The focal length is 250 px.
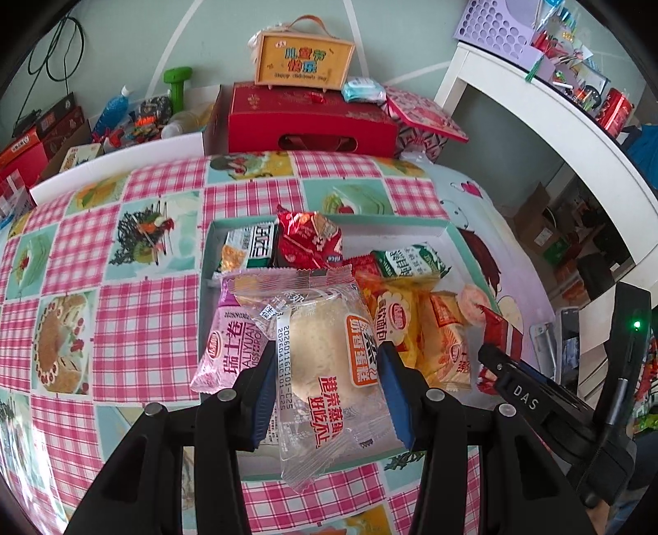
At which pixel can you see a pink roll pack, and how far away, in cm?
(235, 342), 14.7 cm

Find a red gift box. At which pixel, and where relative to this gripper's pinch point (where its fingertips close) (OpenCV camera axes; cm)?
(304,119), offset (-4.0, -32.5, 24.8)

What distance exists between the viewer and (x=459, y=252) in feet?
0.948

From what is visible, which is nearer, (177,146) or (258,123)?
(177,146)

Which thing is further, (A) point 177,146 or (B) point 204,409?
(A) point 177,146

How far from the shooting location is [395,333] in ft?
0.546

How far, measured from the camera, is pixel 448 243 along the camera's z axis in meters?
0.306

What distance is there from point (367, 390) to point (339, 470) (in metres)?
0.097

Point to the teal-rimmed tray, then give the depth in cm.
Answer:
[384,236], 29.5 cm

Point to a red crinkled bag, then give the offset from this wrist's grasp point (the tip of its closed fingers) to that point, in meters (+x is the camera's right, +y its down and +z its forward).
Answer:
(311, 240), offset (-0.014, -0.070, 0.075)

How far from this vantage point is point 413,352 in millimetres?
170

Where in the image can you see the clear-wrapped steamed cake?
(329, 362)

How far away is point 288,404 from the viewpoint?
0.088 metres

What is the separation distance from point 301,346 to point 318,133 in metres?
0.427

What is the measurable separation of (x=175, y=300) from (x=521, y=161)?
1.444 metres

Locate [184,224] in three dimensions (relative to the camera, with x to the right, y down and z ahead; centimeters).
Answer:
(-16.5, -6.8, 25.2)

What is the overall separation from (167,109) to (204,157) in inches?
12.05

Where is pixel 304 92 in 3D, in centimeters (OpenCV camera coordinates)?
(-5.1, -42.1, 44.0)

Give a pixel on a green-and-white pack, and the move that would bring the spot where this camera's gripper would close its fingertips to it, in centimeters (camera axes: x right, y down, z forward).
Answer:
[407,259], offset (8.2, -5.9, 11.9)

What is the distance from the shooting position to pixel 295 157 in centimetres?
33.2

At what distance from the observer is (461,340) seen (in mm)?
193

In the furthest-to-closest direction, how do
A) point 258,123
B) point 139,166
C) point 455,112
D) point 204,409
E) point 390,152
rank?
point 455,112 → point 390,152 → point 258,123 → point 139,166 → point 204,409

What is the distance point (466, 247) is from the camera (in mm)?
279
